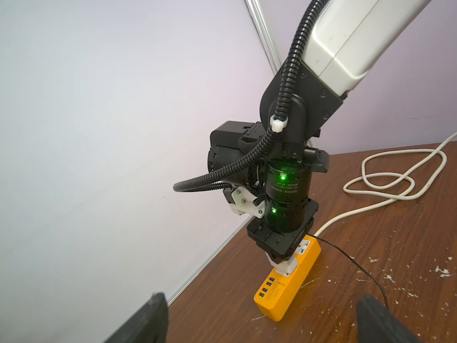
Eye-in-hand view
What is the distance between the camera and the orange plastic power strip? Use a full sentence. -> The orange plastic power strip appears at a camera distance of 35.7 cm.
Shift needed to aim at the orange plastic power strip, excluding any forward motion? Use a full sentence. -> To face the orange plastic power strip head-on, the hand should translate 2.2 cm right and 24.3 cm down.
